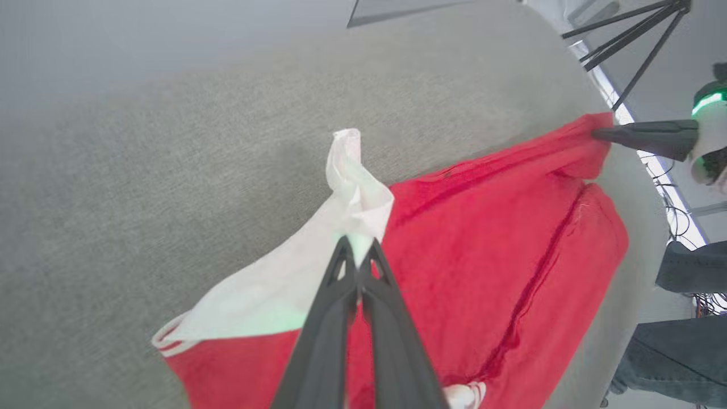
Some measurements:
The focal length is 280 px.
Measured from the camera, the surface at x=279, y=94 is 9 in away.
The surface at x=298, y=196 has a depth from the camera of 8 in.
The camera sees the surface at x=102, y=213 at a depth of 6 in.
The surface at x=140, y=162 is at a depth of 7 in.
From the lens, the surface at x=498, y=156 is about 11 in away.
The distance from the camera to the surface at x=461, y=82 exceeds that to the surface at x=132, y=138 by 6 in.
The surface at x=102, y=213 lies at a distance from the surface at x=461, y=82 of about 14 in.
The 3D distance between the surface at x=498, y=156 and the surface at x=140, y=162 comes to 12 in.
